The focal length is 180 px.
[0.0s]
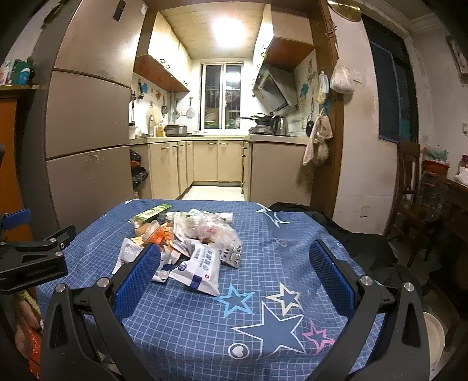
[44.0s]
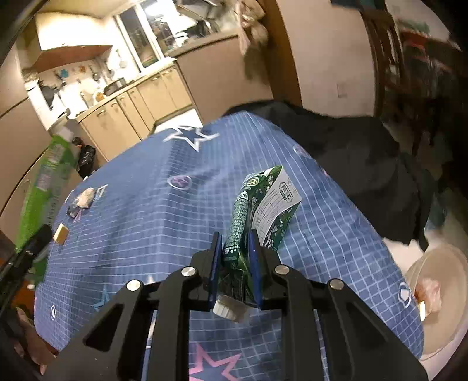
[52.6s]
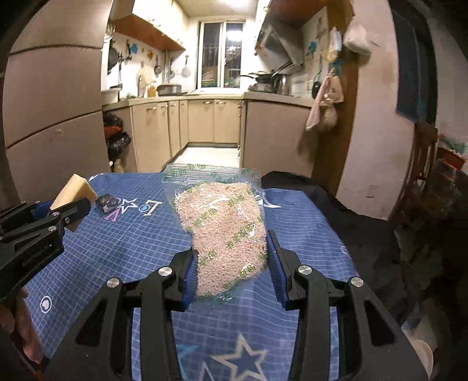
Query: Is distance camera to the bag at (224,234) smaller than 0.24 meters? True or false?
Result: true
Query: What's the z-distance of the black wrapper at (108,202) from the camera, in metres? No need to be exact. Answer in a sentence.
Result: From where the picture was taken, the black wrapper at (108,202) is about 0.35 meters away.
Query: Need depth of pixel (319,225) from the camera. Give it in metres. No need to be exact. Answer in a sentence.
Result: Pixel (319,225) sits 0.44 meters from the camera.
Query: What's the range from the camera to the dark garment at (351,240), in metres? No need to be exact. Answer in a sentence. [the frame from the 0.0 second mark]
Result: From where the picture was taken, the dark garment at (351,240) is about 0.99 meters away.
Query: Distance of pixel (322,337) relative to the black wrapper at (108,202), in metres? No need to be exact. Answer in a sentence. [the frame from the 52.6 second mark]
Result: The black wrapper at (108,202) and pixel (322,337) sit about 0.46 meters from each other.
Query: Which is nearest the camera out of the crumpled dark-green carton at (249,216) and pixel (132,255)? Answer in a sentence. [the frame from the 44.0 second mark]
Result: Comparing how far the crumpled dark-green carton at (249,216) and pixel (132,255) are from the camera, the nearer is the crumpled dark-green carton at (249,216).
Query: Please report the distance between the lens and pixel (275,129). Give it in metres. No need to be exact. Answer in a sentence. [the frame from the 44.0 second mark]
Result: The distance from the camera to pixel (275,129) is 0.42 meters.
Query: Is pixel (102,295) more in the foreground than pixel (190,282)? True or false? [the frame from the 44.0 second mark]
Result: false
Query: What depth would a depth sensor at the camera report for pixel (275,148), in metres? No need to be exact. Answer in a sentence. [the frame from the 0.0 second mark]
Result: The camera is separated from pixel (275,148) by 1.26 meters.
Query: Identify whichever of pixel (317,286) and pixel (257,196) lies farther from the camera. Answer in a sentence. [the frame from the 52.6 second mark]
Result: Measured from the camera, the farther of pixel (317,286) and pixel (257,196) is pixel (257,196).
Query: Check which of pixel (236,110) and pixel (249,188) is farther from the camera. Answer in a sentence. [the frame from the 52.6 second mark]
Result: In terms of distance to the camera, between pixel (236,110) and pixel (249,188) the larger belongs to pixel (236,110).
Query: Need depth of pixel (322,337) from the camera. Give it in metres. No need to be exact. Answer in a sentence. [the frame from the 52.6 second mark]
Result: In camera coordinates, pixel (322,337) has a depth of 0.04 meters.
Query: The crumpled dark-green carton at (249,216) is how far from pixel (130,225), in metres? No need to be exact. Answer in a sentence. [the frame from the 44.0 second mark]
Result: Measured point to point, pixel (130,225) and the crumpled dark-green carton at (249,216) are 0.21 meters apart.
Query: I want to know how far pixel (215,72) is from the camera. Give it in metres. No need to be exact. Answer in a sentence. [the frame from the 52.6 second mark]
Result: Pixel (215,72) sits 2.51 meters from the camera.
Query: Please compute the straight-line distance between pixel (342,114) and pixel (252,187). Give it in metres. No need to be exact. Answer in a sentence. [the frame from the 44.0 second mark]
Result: Between pixel (342,114) and pixel (252,187), the distance is 1.16 meters.
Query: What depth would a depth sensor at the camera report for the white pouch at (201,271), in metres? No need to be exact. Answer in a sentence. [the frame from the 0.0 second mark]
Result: The white pouch at (201,271) appears at a camera distance of 0.28 meters.
